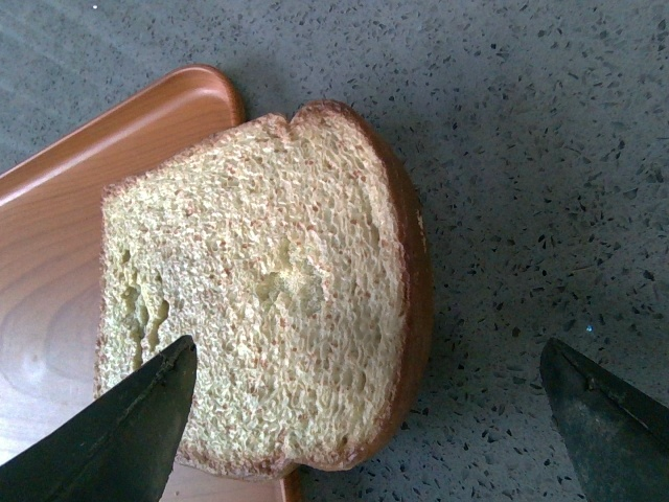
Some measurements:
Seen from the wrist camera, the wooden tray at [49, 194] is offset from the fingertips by eighteen centimetres left.
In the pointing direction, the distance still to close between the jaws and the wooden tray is fifteen centimetres.
